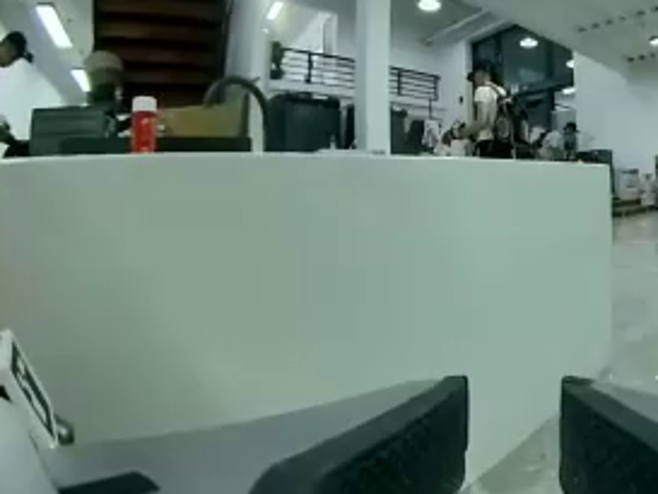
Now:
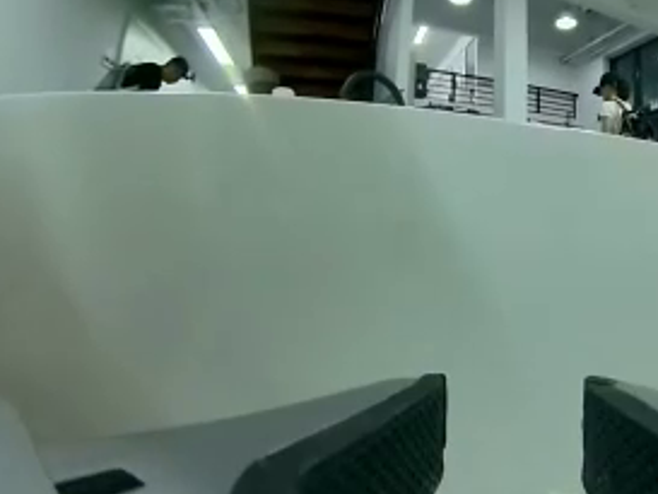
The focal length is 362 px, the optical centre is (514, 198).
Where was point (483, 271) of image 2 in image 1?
[369, 282]
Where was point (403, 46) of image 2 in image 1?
[259, 26]
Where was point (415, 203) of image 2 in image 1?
[310, 235]
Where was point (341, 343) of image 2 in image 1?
[263, 357]
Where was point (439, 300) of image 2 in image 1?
[337, 310]
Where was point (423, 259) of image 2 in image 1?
[320, 279]
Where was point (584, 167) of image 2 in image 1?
[445, 188]
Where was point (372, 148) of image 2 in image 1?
[271, 193]
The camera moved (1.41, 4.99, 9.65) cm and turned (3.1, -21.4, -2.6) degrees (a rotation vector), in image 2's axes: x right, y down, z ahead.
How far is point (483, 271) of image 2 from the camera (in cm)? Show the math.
Match in image 1: (369, 282)
Lens distortion: too large to triangulate
Depth by eye: about 35.6 cm
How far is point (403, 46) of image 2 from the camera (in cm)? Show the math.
Match in image 1: (259, 26)
Lens distortion: too large to triangulate
Depth by eye: about 274.1 cm
